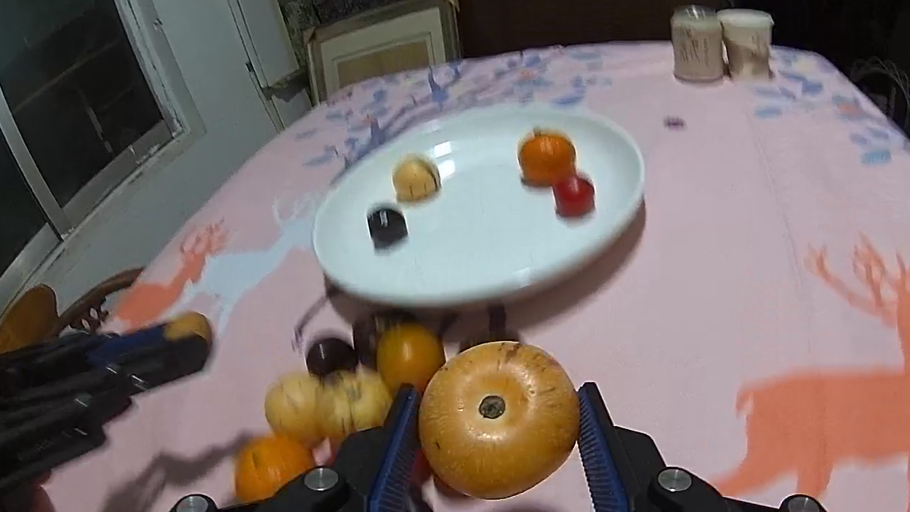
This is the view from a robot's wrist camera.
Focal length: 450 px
If someone said the paper cup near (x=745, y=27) is to the right of the small red cherry tomato near (x=576, y=191) in this photo, would they be wrong?
[A] no
[B] yes

[A]

Looking at a transparency of this image from the side where it reads correctly, is the paper cup to the left or right?
[A] right
[B] left

[A]

To keep a tool well away from the orange near (x=410, y=352), on which side of the small red cherry tomato near (x=576, y=191) should it wait, right or left in the image?
[A] left
[B] right

[B]

